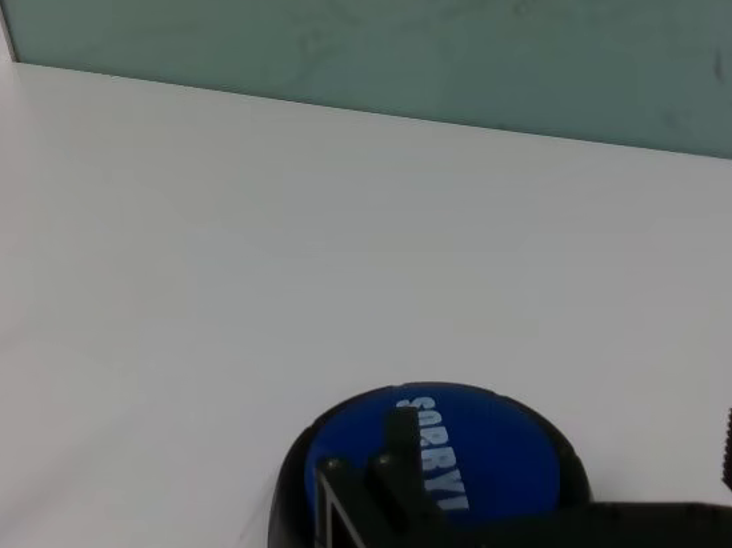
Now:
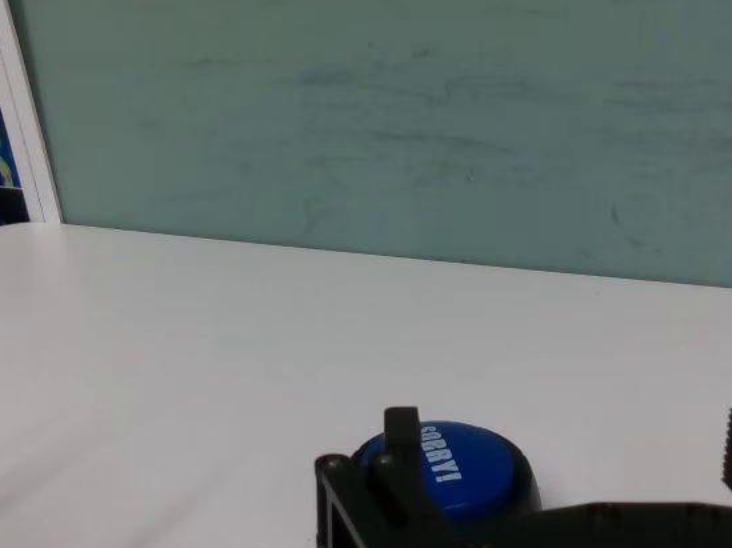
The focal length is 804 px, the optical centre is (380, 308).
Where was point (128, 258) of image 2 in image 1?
[80, 106]
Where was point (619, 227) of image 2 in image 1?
[723, 85]
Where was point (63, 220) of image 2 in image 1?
[15, 58]
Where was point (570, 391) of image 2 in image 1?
[642, 324]
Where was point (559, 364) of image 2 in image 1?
[627, 281]
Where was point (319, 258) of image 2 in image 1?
[316, 116]
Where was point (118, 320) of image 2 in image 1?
[44, 188]
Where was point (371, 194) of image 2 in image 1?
[385, 30]
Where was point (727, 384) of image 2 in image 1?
out of view
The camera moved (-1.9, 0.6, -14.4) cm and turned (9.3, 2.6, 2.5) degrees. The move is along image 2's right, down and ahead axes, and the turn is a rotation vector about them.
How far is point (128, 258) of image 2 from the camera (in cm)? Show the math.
In image 1: (80, 106)
Lens distortion: small
Corrected for the turn = (80, 106) rotated by (-9.3, -2.6, -2.5) degrees = (40, 252)
Shift in x = 40 − 128 = -88 px
Pixels from centre = 40 − 380 = -340 px
Depth = (focal length × move right − pixels from centre × move ahead) / shift = (804 × (-1.9) − (-340) × (-14.4)) / (-88) = (-1527.6 − 4896) / (-88) = -6423.6 / (-88) = 73.0 cm
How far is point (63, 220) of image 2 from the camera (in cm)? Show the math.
In image 1: (15, 58)
Lens distortion: small
Corrected for the turn = (15, 58) rotated by (-9.3, -2.6, -2.5) degrees = (-24, 208)
Shift in x = -24 − 63 = -87 px
Pixels from centre = -24 − 380 = -404 px
Depth = (focal length × move right − pixels from centre × move ahead) / shift = (804 × (-1.9) − (-404) × (-14.4)) / (-87) = (-1527.6 − 5817.6) / (-87) = -7345.2 / (-87) = 84.4 cm
